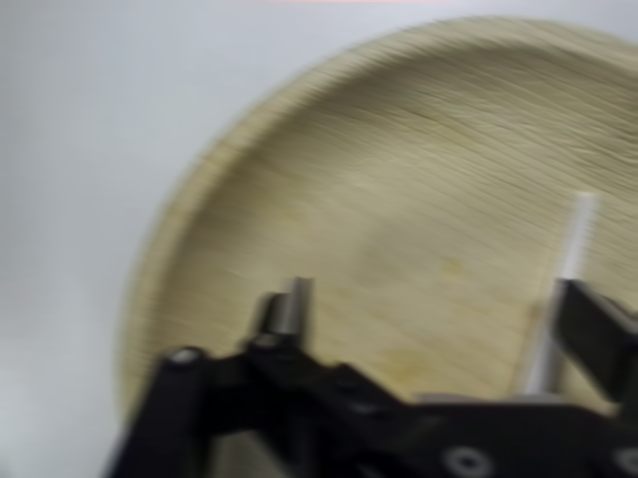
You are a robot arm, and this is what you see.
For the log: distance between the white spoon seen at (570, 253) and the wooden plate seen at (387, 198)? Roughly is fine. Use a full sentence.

The wooden plate seen at (387, 198) lies at a distance from the white spoon seen at (570, 253) of about 7 cm.

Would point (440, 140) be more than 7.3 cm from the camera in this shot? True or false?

True

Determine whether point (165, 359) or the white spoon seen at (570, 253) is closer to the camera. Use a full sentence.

Of the two, point (165, 359) and the white spoon seen at (570, 253), the one nearest the camera is point (165, 359).

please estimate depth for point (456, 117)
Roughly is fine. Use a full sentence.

Seen from the camera, point (456, 117) lies at a depth of 17 cm.

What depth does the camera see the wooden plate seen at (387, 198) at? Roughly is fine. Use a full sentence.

Relative to the camera, the wooden plate seen at (387, 198) sits at a depth of 18 cm.

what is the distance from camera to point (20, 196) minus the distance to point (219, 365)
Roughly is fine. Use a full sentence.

Behind point (219, 365), at a greater camera distance, sits point (20, 196), by 9 cm.

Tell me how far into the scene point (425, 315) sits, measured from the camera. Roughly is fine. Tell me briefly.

The depth of point (425, 315) is 18 cm.

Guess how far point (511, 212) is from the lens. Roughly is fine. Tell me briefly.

Point (511, 212) is at a depth of 17 cm.

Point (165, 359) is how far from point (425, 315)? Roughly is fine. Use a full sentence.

The actual distance between point (425, 315) and point (165, 359) is close to 11 cm.

